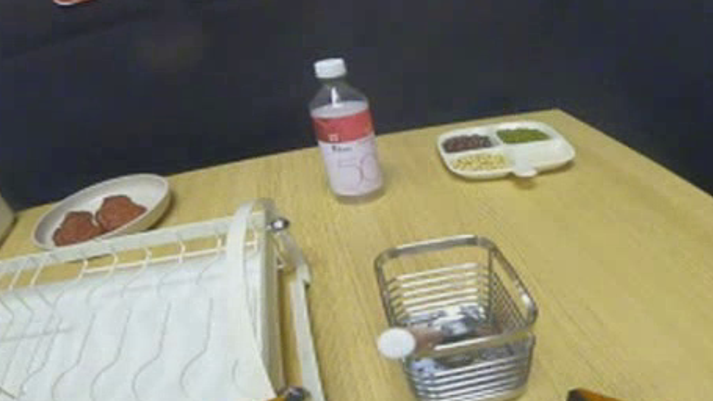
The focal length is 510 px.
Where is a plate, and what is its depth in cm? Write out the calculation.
Location: (546, 152)
Edge pixels: (442, 158), (566, 140)
Size in the image = √((566 - 442)² + (158 - 140)²) = 125 px
Actual size ≈ 15.7 cm
Depth = focal length × actual size / size in the image = 510 × 15.7 / 125 = 64.1 cm
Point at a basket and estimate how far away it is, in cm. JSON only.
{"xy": [455, 293], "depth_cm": 34.8}
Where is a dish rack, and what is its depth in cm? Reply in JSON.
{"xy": [93, 345], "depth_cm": 36.9}
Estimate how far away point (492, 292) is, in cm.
33.4
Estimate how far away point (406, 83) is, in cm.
74.2
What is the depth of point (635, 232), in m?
0.463
